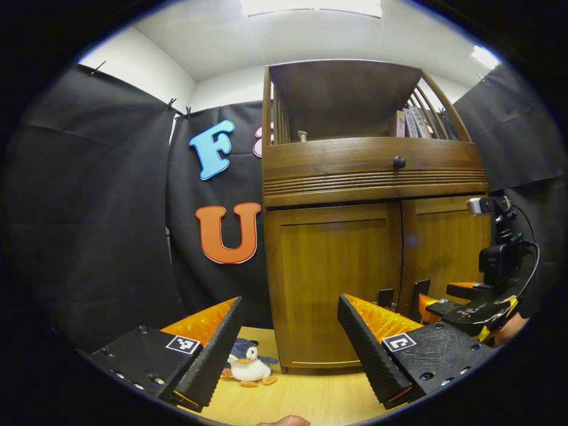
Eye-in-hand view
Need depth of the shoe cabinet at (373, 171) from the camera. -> About 32.1 cm from the camera.
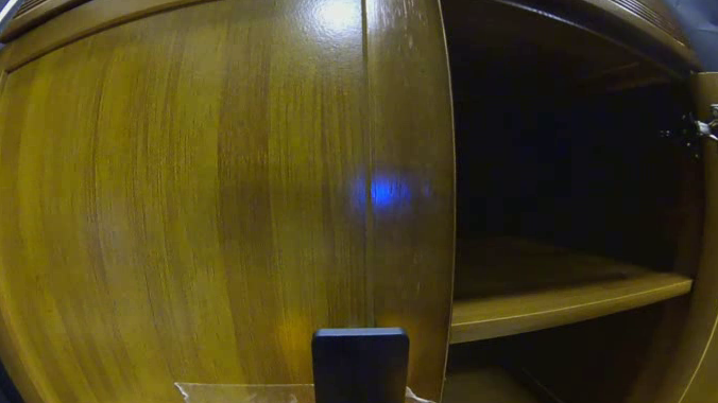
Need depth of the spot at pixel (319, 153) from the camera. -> About 12.1 cm from the camera.
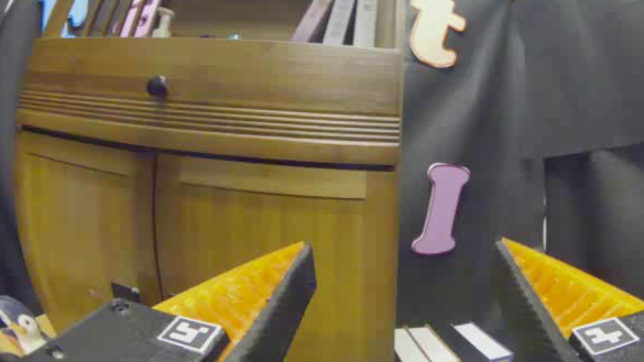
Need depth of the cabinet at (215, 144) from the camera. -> About 37.2 cm from the camera.
